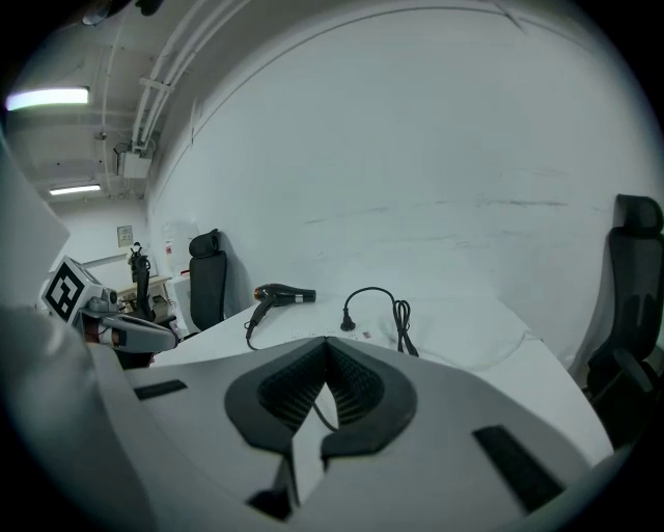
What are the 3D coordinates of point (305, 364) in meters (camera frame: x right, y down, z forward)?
(-0.014, 0.057, 0.079)

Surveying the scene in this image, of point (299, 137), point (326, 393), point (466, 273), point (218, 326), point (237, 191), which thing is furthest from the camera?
point (237, 191)

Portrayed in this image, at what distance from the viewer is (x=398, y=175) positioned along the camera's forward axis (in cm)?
44.3

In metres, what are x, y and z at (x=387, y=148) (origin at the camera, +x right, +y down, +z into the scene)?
(0.190, -0.384, 0.437)

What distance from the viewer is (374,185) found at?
0.484m

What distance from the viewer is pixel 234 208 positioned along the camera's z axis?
2.678 feet

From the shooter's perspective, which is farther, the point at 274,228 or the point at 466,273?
the point at 274,228

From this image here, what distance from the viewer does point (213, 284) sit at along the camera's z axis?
834 millimetres

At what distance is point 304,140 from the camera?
553mm

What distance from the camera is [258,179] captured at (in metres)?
0.694

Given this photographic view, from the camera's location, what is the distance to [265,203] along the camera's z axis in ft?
2.303

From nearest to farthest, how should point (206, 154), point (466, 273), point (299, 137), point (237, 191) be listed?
point (466, 273) → point (299, 137) → point (237, 191) → point (206, 154)

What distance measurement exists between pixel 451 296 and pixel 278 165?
86.8 centimetres

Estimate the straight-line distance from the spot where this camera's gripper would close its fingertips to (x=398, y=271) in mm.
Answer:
463

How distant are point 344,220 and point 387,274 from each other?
0.796 feet

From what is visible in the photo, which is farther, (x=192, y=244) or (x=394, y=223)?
(x=192, y=244)

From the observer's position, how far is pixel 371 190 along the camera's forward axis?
490 mm

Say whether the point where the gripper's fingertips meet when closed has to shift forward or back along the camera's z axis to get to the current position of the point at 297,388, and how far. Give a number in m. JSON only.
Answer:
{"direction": "back", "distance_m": 0.036}

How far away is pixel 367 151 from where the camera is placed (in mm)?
466

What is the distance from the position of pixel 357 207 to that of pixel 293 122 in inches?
20.32

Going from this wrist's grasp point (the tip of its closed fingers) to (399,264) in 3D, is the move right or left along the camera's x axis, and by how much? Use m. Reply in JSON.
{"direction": "right", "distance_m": 0.239}

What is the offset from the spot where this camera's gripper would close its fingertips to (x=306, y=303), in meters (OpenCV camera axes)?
(-0.083, 0.100, 0.469)

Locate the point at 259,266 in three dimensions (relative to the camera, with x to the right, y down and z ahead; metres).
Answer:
(-0.379, 0.017, 0.799)

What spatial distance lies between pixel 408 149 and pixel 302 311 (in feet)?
2.122

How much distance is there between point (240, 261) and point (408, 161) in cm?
97.1

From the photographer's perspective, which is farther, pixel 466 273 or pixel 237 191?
pixel 237 191

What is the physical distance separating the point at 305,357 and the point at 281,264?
0.681 meters
